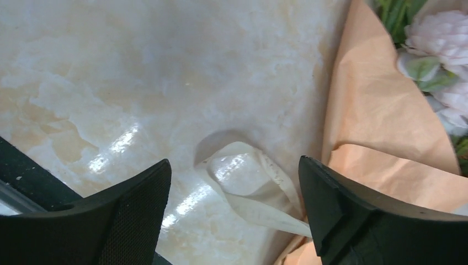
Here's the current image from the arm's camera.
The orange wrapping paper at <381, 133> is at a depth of 23.8 centimeters.
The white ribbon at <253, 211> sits 26.7 centimeters from the camera.
